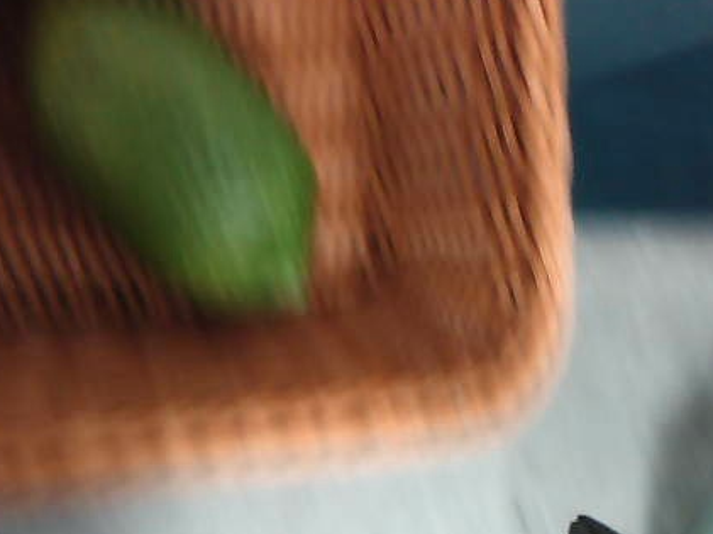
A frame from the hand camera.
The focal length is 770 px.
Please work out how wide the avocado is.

0.049 meters

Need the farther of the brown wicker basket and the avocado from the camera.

the brown wicker basket

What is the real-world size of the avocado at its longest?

0.094 meters

